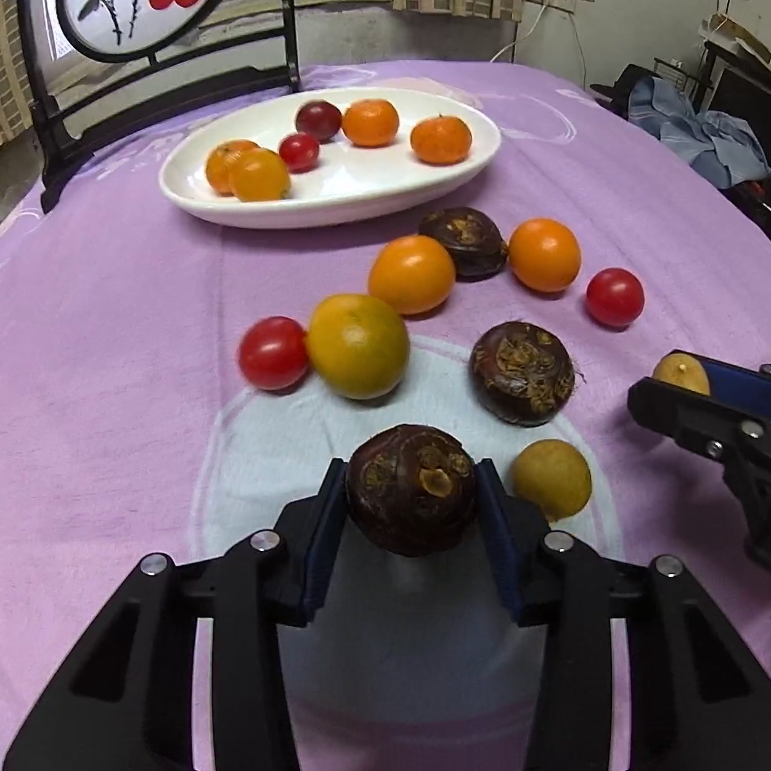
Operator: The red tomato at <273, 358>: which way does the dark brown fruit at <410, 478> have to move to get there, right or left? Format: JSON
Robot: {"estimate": "left"}
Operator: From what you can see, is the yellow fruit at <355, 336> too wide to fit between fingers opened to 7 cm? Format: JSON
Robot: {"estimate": false}
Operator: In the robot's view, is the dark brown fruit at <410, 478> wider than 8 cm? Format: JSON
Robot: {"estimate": false}
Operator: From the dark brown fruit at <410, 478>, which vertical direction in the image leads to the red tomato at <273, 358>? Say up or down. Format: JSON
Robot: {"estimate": "up"}
